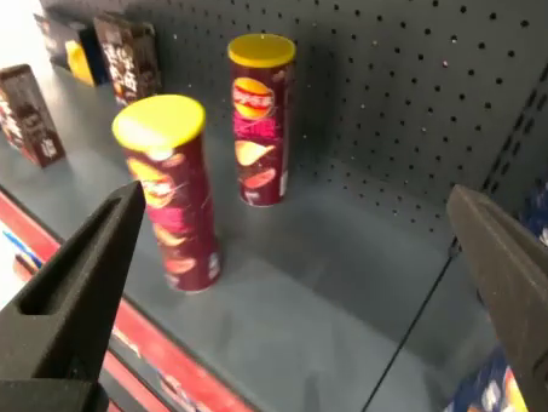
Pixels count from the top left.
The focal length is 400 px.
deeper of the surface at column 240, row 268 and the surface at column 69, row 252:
The surface at column 240, row 268
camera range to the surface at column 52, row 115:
72.9 centimeters
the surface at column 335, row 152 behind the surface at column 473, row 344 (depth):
10.9 centimeters
